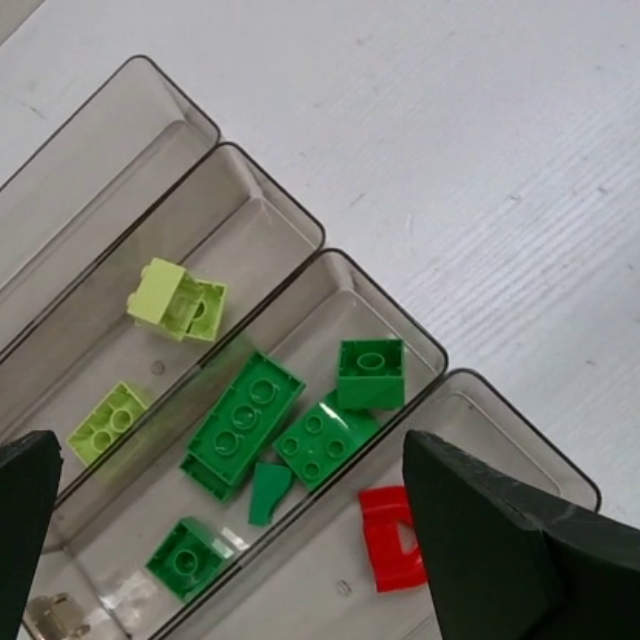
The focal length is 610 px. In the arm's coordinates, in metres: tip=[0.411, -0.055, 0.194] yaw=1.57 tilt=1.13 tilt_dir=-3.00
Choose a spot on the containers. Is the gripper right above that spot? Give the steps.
Containers: at (45, 247)
Spot straight below the gripper: (329, 477)
Error right in the image ≈ -0.179 m
Error up in the image ≈ 0.149 m
Image right, in the arm's axes = (cos(yaw), sin(yaw)) = (cos(1.57), sin(1.57)) = (0.001, 1.000)
Image up, in the arm's axes = (-sin(yaw), cos(yaw)) = (-1.000, 0.001)
Move = error right * image right + error up * image up = -0.179 * (0.001, 1.000) + 0.149 * (-1.000, 0.001) = (-0.149, -0.179) m
Target = tip + move = (0.411, -0.055) + (-0.149, -0.179) = (0.262, -0.234) m
Distance to move = sqrt((-0.149)^2 + (-0.179)^2) = 0.233 m
Lined up (within 0.02 m)? 0.233 >= 0.02, so no
